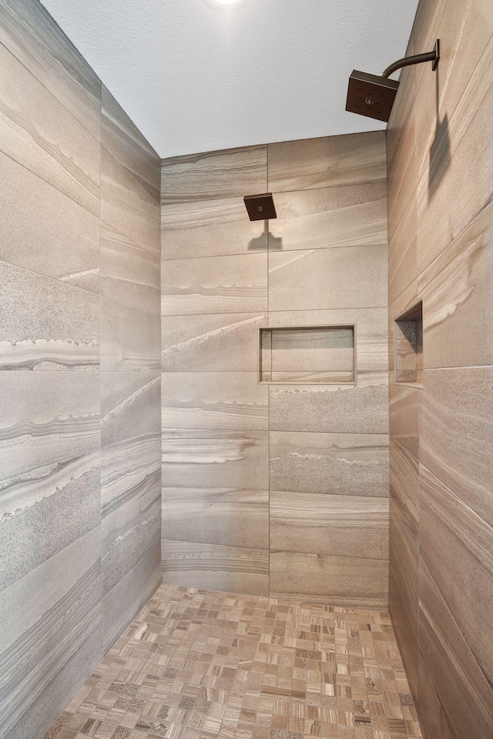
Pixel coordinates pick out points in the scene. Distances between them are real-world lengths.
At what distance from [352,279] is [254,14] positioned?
3.52 ft

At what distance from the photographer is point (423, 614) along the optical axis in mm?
1172

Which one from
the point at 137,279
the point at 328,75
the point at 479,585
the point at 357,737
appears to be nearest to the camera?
the point at 479,585

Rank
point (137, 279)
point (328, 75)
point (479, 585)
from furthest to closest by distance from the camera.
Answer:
point (137, 279) > point (328, 75) > point (479, 585)

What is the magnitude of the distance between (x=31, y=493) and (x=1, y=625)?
1.12 feet

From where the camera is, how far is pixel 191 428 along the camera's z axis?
6.89 feet

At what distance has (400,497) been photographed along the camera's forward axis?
1593 mm

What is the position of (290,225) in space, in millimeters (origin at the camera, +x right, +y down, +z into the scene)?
(218, -720, 1989)

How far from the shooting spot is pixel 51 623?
127 cm

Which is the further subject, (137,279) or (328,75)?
(137,279)

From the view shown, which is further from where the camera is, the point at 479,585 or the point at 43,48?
the point at 43,48

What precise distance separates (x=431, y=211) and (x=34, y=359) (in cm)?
124

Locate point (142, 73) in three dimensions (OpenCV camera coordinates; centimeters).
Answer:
(-41, -116, 155)

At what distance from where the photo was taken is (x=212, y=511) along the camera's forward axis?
2.07 metres

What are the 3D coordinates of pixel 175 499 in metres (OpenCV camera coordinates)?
(-0.38, 0.69, 2.11)

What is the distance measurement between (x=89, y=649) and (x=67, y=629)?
0.20 metres

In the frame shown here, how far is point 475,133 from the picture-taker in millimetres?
777

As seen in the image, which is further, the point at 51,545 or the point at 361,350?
the point at 361,350

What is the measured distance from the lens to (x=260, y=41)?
55.8 inches

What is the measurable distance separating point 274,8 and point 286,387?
1442mm

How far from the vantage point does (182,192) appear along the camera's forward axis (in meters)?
2.14

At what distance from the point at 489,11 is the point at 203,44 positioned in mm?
1070

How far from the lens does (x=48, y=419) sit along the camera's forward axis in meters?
1.27
